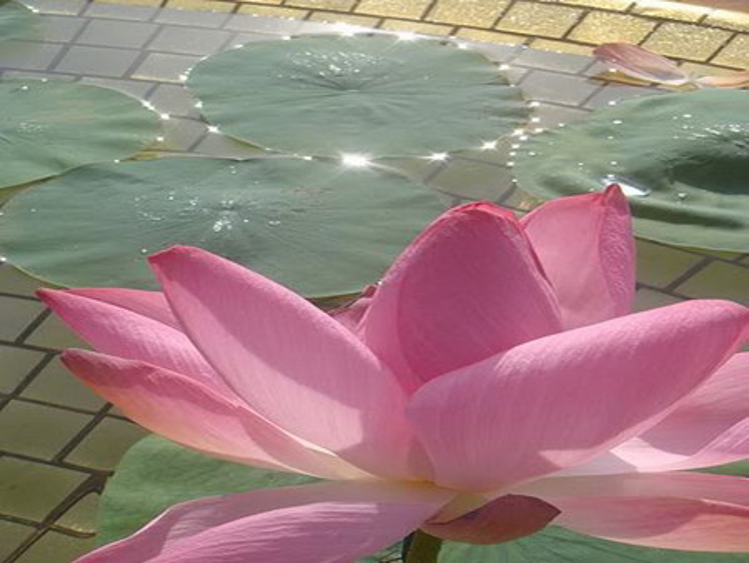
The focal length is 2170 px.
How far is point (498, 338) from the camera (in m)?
0.632
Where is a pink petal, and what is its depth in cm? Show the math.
Pixel: (198, 417)
Edge pixels: (62, 357), (362, 473)
Span in pixels = √((362 - 62)² + (473 - 357)²) = 322 px
True span ≈ 9.5 cm
Depth = focal length · true span / span in pixels = 2170 · 9.5 / 322 = 64.0 cm
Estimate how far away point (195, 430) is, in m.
0.643
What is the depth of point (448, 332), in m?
0.633
